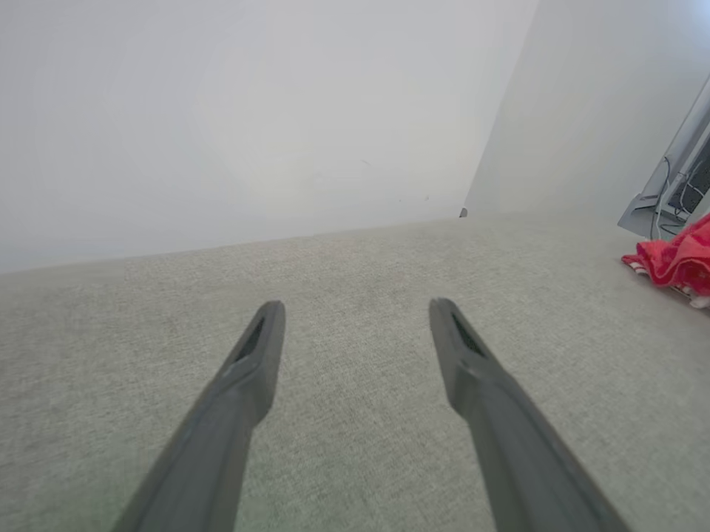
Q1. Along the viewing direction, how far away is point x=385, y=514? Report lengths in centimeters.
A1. 13.9 cm

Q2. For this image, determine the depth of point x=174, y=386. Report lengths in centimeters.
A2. 17.2 cm

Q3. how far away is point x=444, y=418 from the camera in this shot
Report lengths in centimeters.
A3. 17.6 cm

